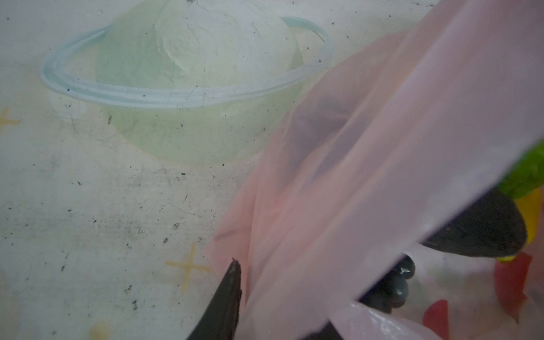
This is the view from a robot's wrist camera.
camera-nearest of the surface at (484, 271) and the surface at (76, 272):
the surface at (76, 272)
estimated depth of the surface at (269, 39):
8 inches
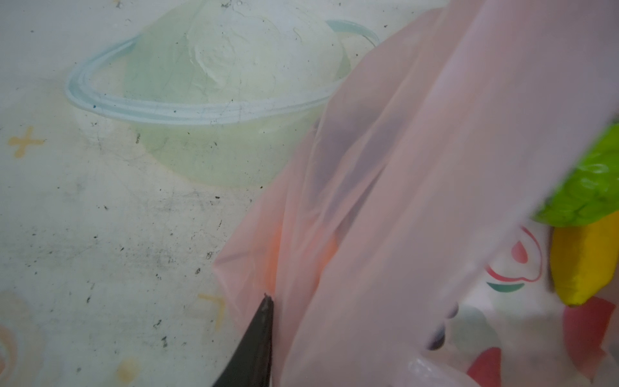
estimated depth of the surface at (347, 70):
8 inches
